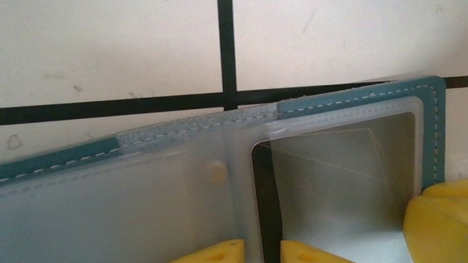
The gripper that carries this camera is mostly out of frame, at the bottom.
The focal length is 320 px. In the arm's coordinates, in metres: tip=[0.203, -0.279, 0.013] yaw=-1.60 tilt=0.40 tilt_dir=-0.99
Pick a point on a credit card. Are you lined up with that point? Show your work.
Credit card: at (271, 185)
Going straight down, the gripper lands at: (259, 250)
Gap right in the image ≈ 0.003 m
Gap up in the image ≈ 0.020 m
Image right, in the arm's axes = (cos(yaw), sin(yaw)) = (cos(-1.60), sin(-1.60)) = (-0.029, -1.000)
Image up, in the arm's axes = (-sin(yaw), cos(yaw)) = (1.000, -0.029)
Move = gap right * image right + gap up * image up = 0.003 * (-0.029, -1.000) + 0.020 * (1.000, -0.029) = (0.020, -0.004) m
Target = tip + move = (0.203, -0.279) + (0.020, -0.004) = (0.223, -0.283) m
Length of the move = sqrt(0.020^2 + (-0.004)^2) = 0.02040 m
Lined up (within 0.02 m)? 0.02040 >= 0.02, so no
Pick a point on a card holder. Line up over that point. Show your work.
Card holder: at (432, 129)
Going straight down, the gripper lands at: (259, 250)
Gap right in the image ≈ 0.061 m
Gap up in the image ≈ 0.034 m
Image right, in the arm's axes = (cos(yaw), sin(yaw)) = (cos(-1.60), sin(-1.60)) = (-0.029, -1.000)
Image up, in the arm's axes = (-sin(yaw), cos(yaw)) = (1.000, -0.029)
Move = gap right * image right + gap up * image up = 0.061 * (-0.029, -1.000) + 0.034 * (1.000, -0.029) = (0.032, -0.062) m
Target = tip + move = (0.203, -0.279) + (0.032, -0.062) = (0.235, -0.341) m
Length of the move = sqrt(0.032^2 + (-0.062)^2) = 0.070 m
Lined up already (within 0.02 m)? 0.070 >= 0.02, so no
